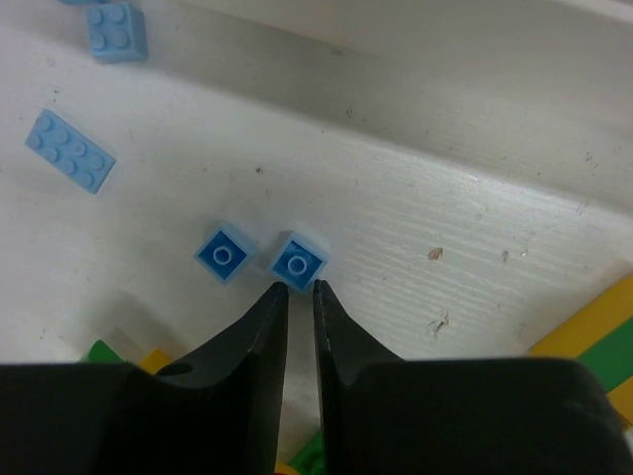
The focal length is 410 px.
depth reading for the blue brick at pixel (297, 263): 0.15 meters
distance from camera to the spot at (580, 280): 0.15 meters
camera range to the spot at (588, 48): 0.13 meters
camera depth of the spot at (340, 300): 0.15 meters
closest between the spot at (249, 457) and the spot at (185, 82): The spot at (249, 457)
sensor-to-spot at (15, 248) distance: 0.16 meters
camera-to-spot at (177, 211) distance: 0.15 meters
